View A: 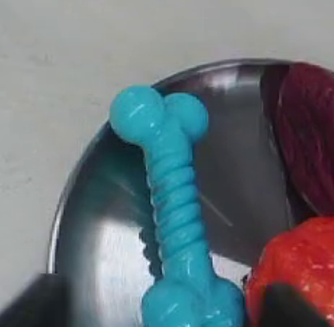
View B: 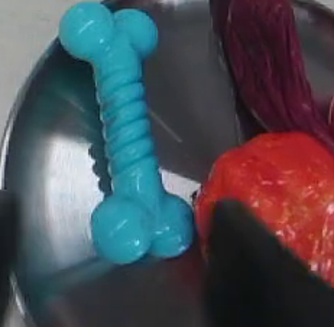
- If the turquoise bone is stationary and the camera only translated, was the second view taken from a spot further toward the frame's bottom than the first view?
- yes
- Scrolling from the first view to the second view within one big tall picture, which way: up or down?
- down
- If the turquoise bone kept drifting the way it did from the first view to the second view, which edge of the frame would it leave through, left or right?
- left
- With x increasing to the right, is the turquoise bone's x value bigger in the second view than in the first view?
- no
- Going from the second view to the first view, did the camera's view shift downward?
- no
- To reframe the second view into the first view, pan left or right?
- left
